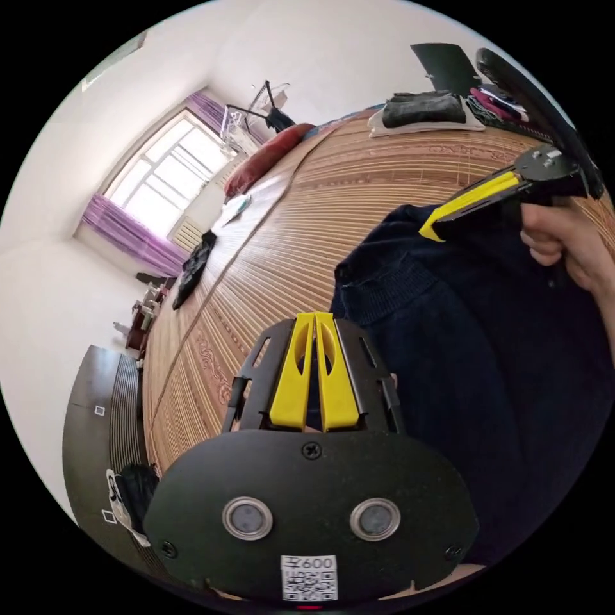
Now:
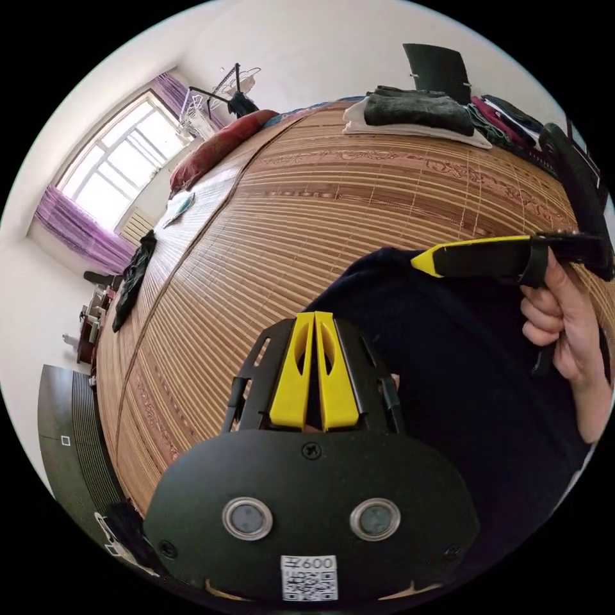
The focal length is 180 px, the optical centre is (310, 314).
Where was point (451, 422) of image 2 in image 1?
[466, 302]
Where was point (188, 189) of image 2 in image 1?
[244, 193]
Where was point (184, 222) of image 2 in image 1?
[241, 220]
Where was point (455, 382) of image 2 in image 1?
[462, 273]
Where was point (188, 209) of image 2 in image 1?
[245, 209]
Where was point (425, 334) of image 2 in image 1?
[433, 246]
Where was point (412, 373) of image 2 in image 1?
[427, 269]
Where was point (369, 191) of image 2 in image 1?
[391, 174]
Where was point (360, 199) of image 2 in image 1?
[385, 180]
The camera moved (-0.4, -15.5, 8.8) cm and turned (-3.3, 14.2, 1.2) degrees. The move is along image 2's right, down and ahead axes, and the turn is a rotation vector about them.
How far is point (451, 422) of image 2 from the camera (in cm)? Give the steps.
Match in image 1: (466, 302)
Lens distortion: too large to triangulate
Depth by eye: about 14.4 cm
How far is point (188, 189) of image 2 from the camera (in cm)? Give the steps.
Match in image 1: (244, 193)
Lens distortion: too large to triangulate
Depth by eye: about 83.8 cm
